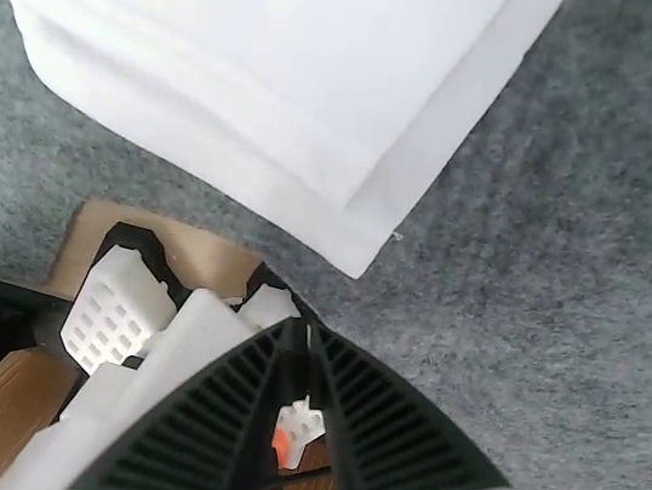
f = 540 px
nearer the camera, point (349, 125) or point (369, 277): point (349, 125)
distance camera to point (616, 392) (inches): 6.5
nearest to cam (point (358, 461)|point (566, 296)): point (358, 461)
camera depth of point (198, 359) (inches): 6.7
point (566, 296)–point (369, 277) distance (inches): 2.2
